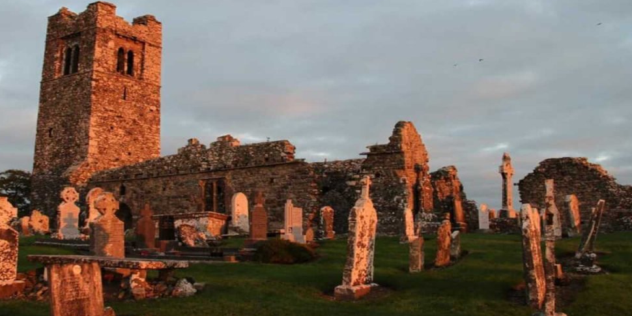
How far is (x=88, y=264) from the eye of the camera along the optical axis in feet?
25.0

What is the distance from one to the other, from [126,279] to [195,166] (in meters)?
17.0

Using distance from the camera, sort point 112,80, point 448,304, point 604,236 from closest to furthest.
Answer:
point 448,304
point 604,236
point 112,80

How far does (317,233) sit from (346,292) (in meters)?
12.9

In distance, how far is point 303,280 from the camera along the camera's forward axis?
11296 mm

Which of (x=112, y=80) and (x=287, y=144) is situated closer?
(x=287, y=144)

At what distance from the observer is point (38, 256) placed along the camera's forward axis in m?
7.66

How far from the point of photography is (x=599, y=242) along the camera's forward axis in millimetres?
16061

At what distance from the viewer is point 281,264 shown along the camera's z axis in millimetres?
13839

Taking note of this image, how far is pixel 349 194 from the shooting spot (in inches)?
946

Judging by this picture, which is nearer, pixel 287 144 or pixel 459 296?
pixel 459 296

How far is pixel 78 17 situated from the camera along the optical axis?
118 ft

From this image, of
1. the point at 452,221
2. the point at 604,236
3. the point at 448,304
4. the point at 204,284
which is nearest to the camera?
the point at 448,304

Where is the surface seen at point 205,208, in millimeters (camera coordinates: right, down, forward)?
(-5178, 2382, 26754)

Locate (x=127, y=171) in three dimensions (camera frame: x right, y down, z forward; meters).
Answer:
(-10.06, 0.73, 30.23)

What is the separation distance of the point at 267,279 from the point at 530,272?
491cm

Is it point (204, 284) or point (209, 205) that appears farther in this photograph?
point (209, 205)

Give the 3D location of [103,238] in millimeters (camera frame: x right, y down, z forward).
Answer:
(-4719, 1799, 12593)

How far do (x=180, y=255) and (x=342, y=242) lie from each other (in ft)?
17.6

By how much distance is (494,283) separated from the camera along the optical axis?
1027 centimetres

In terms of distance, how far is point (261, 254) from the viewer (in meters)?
14.5

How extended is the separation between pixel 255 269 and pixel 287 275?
1.23 m

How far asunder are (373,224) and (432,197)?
14784 millimetres
